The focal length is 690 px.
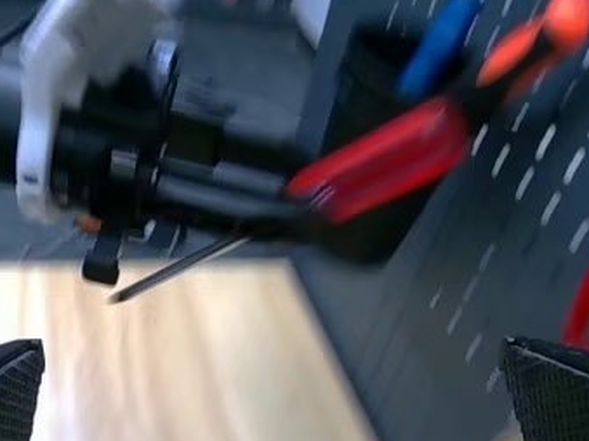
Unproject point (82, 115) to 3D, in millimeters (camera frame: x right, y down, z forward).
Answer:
(-71, -35, 227)

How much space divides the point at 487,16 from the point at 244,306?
31.3 cm

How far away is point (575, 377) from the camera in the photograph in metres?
0.09

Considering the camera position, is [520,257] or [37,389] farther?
[520,257]

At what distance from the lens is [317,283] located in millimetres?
617

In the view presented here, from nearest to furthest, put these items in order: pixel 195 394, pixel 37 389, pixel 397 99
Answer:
pixel 37 389, pixel 397 99, pixel 195 394

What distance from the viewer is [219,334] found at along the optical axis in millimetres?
564

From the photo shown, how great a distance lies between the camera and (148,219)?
24.9 centimetres

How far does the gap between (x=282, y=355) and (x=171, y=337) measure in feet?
0.30

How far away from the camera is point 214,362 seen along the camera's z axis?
533 millimetres

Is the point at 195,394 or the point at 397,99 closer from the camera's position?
the point at 397,99

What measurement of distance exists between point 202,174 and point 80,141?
0.05 metres

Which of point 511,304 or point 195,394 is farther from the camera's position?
point 195,394

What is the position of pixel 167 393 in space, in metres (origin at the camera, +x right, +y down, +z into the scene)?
(-0.094, 0.128, 0.493)

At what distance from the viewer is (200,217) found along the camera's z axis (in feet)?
0.83

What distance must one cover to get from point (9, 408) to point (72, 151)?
6.25 inches

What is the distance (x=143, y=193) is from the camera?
0.24 m

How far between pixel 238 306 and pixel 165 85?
37.9cm

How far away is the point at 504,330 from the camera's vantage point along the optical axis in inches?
14.48

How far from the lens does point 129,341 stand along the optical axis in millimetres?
530

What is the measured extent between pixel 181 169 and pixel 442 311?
226 mm

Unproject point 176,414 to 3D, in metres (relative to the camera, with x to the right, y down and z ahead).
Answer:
(-0.085, 0.139, 0.478)

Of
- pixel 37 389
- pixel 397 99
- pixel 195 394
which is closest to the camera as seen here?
pixel 37 389
